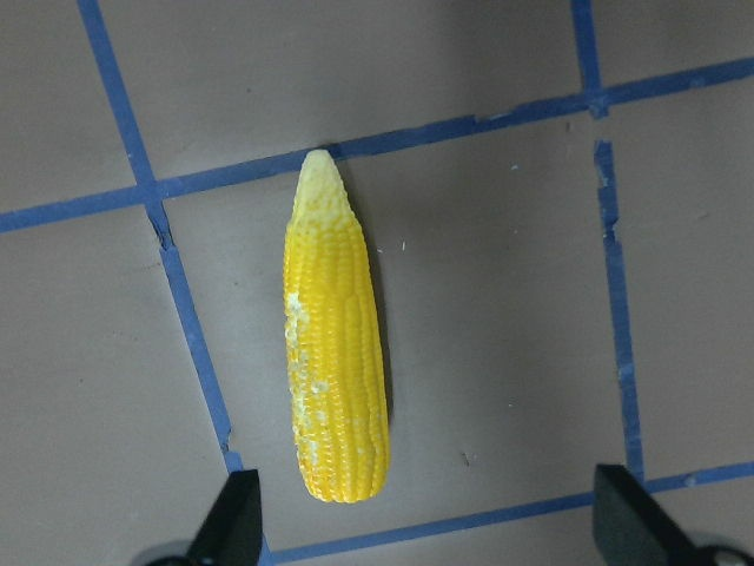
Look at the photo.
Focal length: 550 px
Q1. Before I go further, how long is the corn?
(1) 18 centimeters
(2) 39 centimeters
A1. (1)

Q2. I'd like to know the width of the corn.
(1) 5 centimeters
(2) 2 centimeters
(3) 1 centimeter
(4) 3 centimeters
A2. (1)

Q3. What's the depth of the corn in this frame?
(1) 27 centimeters
(2) 16 centimeters
A3. (1)

